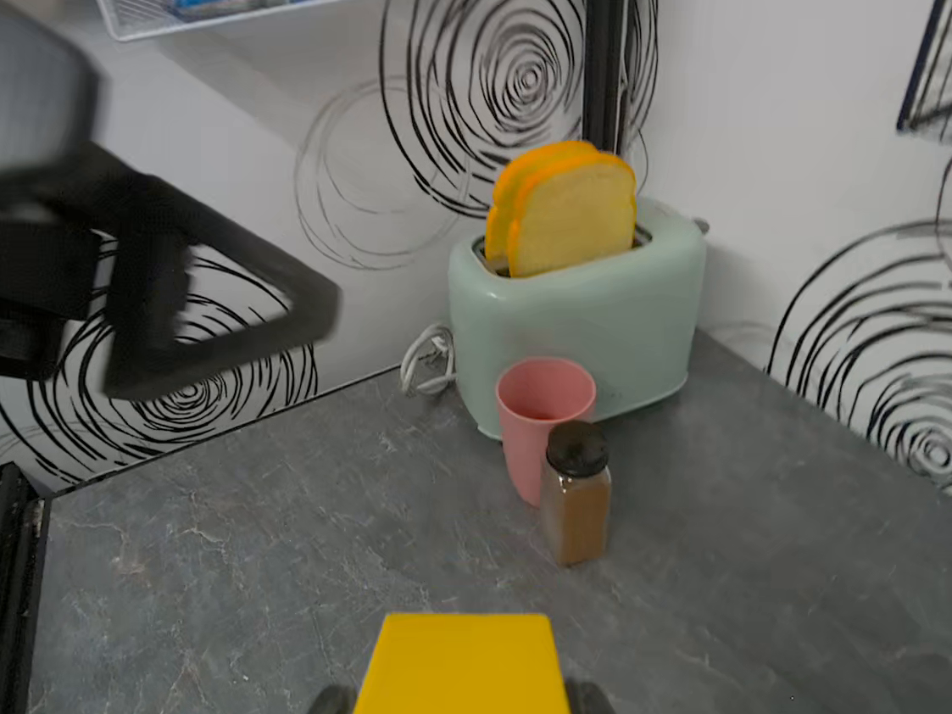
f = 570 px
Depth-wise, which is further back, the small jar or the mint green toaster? the mint green toaster
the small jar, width approx. 1.9 in
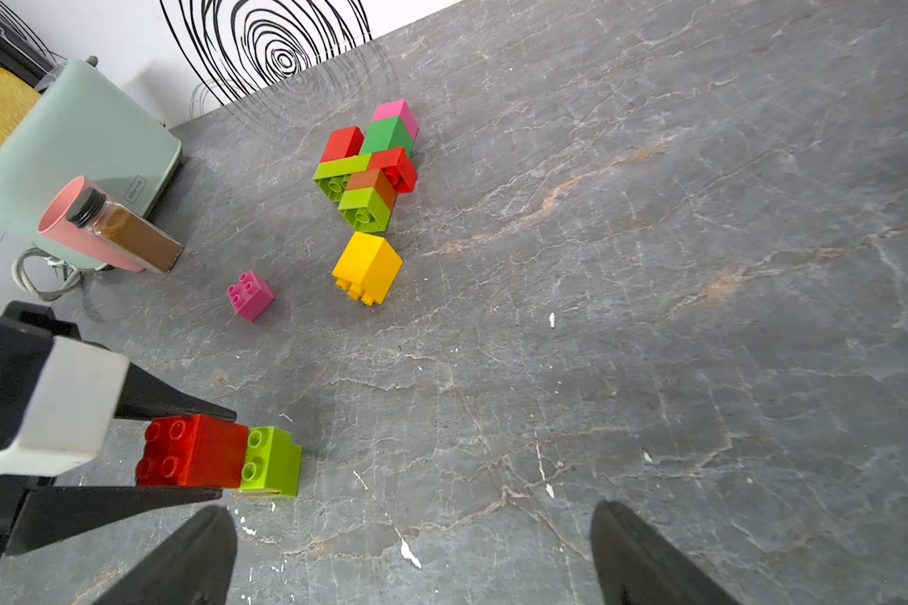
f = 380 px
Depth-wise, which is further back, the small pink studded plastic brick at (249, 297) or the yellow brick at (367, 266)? the small pink studded plastic brick
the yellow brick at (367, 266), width approx. 1.7 in
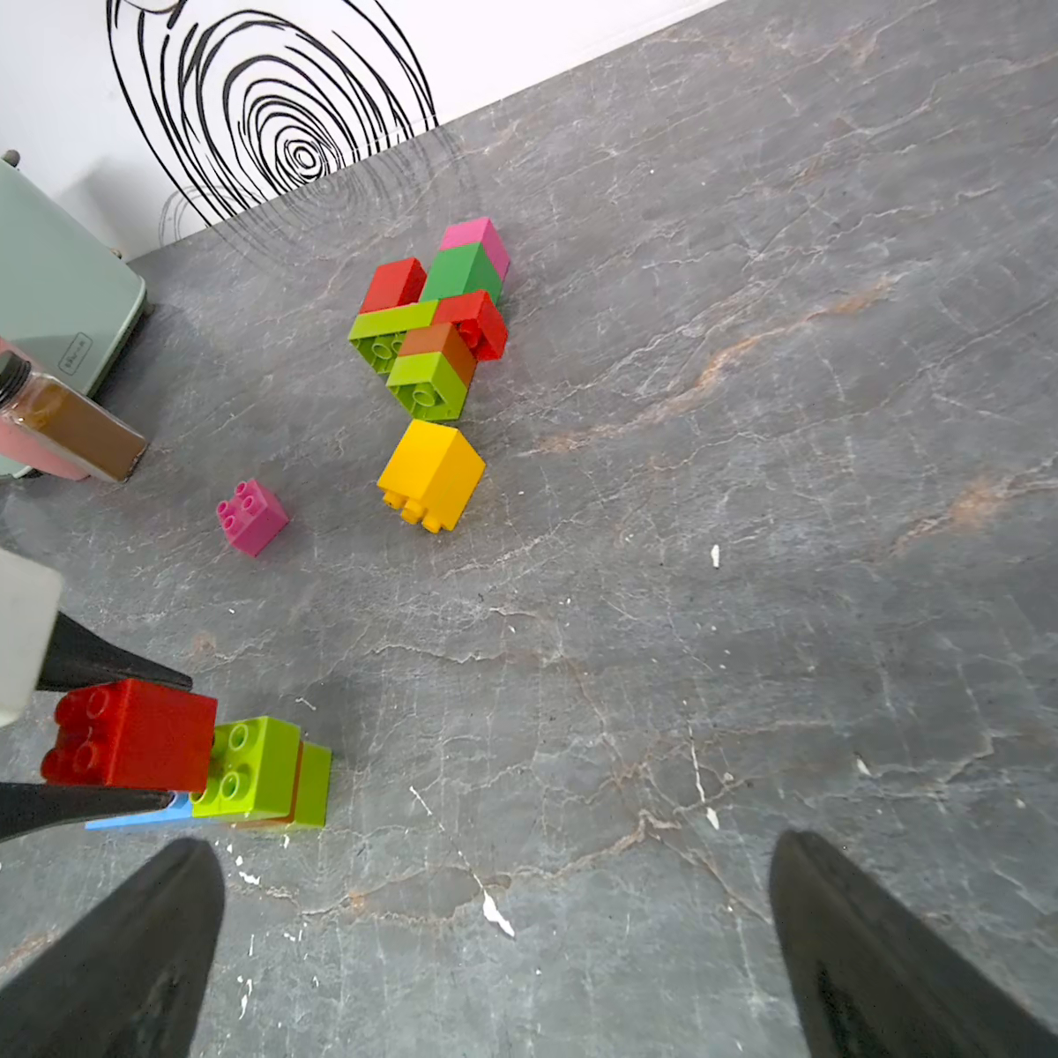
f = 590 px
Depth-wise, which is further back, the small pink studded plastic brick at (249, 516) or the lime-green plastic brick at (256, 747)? the small pink studded plastic brick
